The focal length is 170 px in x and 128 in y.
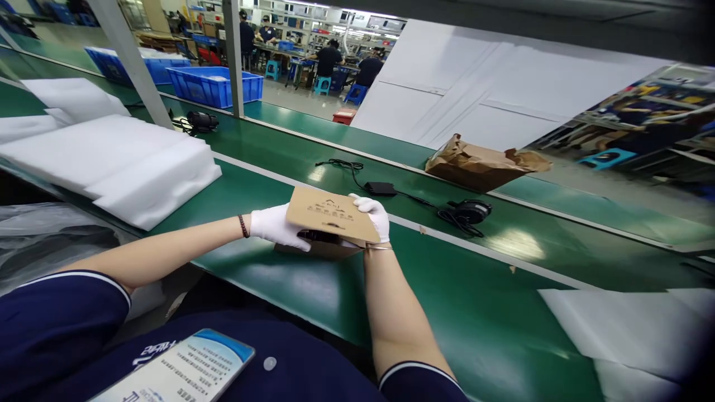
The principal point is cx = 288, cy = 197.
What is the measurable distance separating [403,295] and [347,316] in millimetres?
170

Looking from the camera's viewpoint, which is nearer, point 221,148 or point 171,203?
point 171,203

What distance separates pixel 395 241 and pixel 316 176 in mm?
2506

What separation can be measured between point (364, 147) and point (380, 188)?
1.334 metres

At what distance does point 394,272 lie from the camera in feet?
1.056

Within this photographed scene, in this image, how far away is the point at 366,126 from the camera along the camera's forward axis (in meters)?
1.622

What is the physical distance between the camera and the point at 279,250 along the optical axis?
430mm

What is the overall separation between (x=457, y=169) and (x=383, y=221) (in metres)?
0.737

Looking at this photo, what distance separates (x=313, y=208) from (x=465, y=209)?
1.937ft

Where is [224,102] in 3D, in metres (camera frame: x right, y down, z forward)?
(-0.365, -0.717, 0.988)

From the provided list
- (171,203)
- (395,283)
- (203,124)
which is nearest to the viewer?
(395,283)

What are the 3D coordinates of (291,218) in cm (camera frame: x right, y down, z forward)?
(0.4, 4.3, 27.0)

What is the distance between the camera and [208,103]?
3.280 ft

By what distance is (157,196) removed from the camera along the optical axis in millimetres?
398

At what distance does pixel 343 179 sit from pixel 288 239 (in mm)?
575

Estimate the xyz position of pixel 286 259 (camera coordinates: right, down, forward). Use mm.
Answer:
(-5, 206, 434)

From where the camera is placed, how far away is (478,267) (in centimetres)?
48.1

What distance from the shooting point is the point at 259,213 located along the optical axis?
292 mm

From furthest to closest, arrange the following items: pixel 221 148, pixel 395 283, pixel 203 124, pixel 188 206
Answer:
pixel 221 148 > pixel 203 124 > pixel 188 206 > pixel 395 283

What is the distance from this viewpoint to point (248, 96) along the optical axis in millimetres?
1120

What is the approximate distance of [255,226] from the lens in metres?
0.279

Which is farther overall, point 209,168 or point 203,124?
point 203,124
